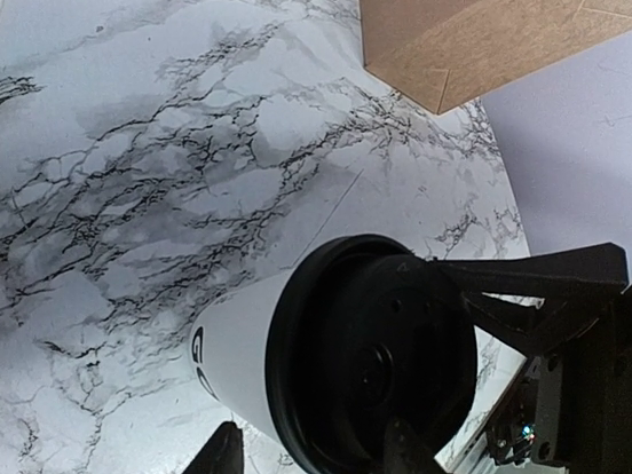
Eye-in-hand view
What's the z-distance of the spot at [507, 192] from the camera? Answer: 51.3 cm
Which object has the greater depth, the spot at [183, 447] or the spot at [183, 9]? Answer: the spot at [183, 9]
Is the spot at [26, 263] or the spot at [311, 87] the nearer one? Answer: the spot at [26, 263]
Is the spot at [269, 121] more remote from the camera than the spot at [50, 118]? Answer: yes
